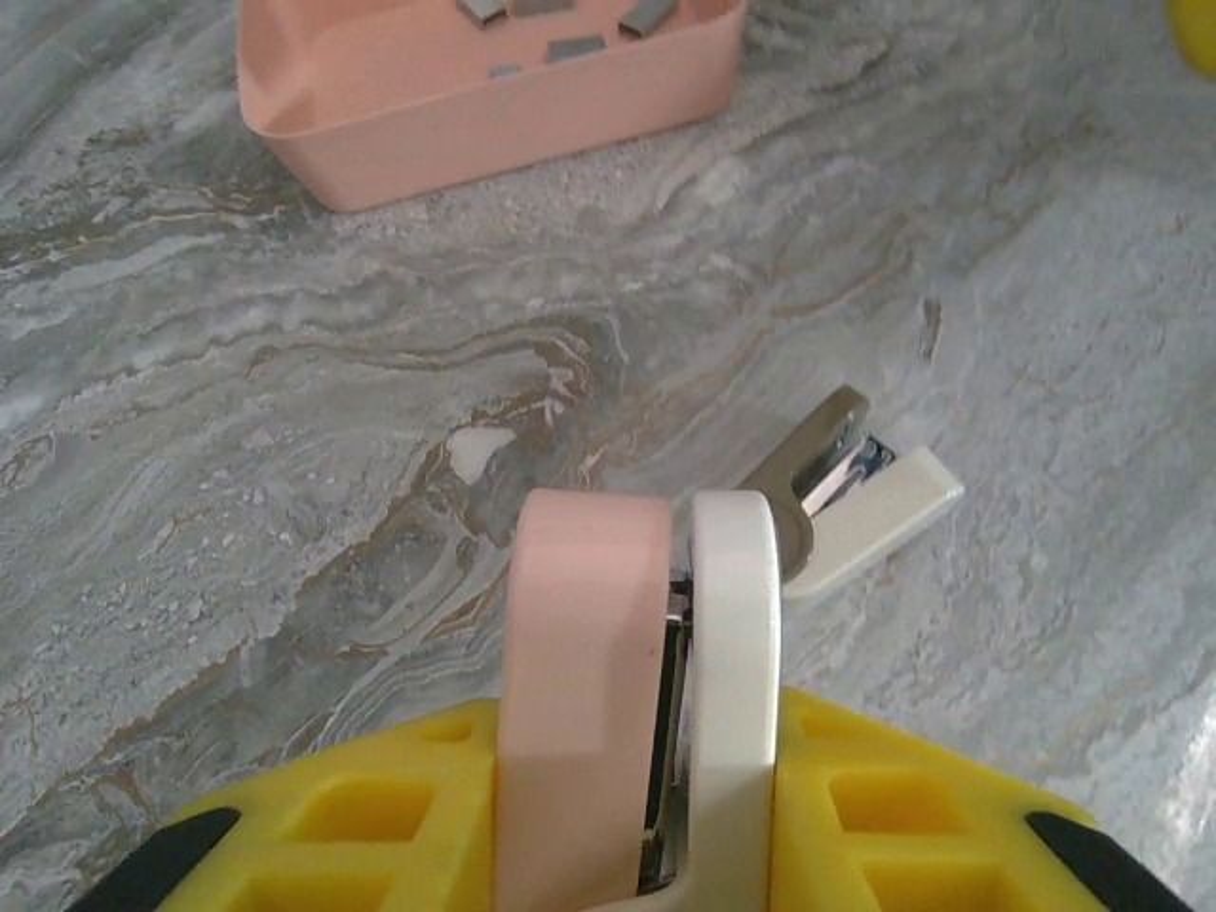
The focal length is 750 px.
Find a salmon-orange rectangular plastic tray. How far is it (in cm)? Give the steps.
Position in the image: (474, 133)
Opposite edges: (242, 106), (722, 106)
Span in the image = 722 - 242 = 480 px
True span: about 17.3 cm
Depth = focal length * true span / span in the image = 750 * 17.3 / 480 = 27.0 cm
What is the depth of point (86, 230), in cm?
30.1
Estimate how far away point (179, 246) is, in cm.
29.1
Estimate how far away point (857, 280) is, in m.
0.25
